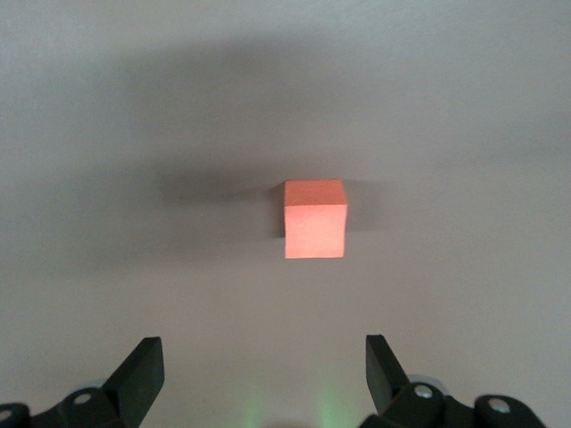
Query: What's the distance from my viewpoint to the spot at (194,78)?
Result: 32.6 cm
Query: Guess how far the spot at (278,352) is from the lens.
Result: 51.1 cm
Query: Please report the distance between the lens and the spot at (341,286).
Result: 44.6 cm
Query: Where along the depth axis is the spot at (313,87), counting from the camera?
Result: 32.8 cm
